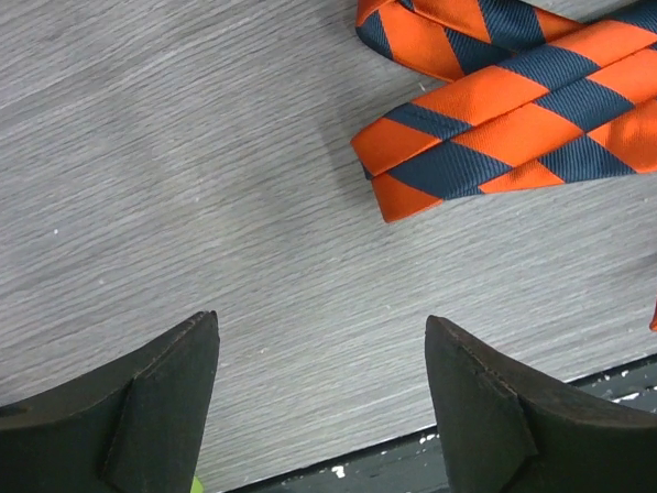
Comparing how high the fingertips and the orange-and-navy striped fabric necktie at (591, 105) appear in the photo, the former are lower.
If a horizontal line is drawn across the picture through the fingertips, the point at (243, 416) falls below it.
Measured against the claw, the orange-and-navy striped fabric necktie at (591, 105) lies right.
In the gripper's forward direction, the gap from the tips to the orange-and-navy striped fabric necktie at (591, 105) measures 3.1 in.
